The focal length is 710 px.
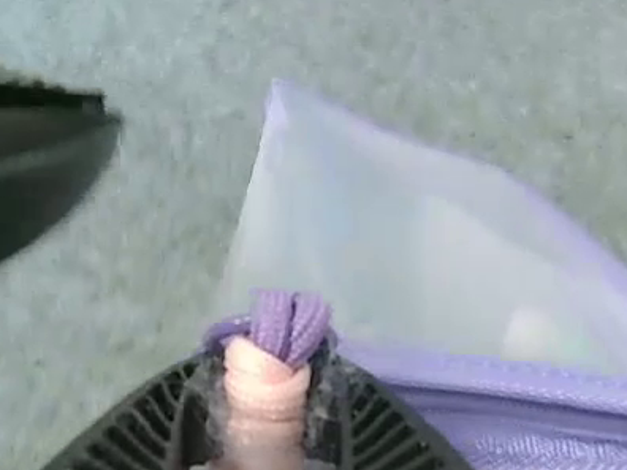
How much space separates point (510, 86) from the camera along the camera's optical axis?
1.290ft

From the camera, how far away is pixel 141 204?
345mm

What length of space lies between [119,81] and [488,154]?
209 millimetres

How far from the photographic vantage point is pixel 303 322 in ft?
0.417

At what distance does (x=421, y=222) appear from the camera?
310mm

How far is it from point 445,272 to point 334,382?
0.176m

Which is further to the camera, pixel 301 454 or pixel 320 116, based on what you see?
pixel 320 116

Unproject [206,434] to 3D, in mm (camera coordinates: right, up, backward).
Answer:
(-18, -34, -120)

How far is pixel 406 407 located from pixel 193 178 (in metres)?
0.260

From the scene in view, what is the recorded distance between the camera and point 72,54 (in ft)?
1.404

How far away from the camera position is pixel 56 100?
0.558 ft

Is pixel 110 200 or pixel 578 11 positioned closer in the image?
pixel 110 200

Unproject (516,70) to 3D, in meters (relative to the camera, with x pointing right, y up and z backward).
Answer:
(0.114, 0.092, -0.401)

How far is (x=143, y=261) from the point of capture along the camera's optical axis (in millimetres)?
323

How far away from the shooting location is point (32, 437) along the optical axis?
26.9 cm

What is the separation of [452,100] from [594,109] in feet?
0.243
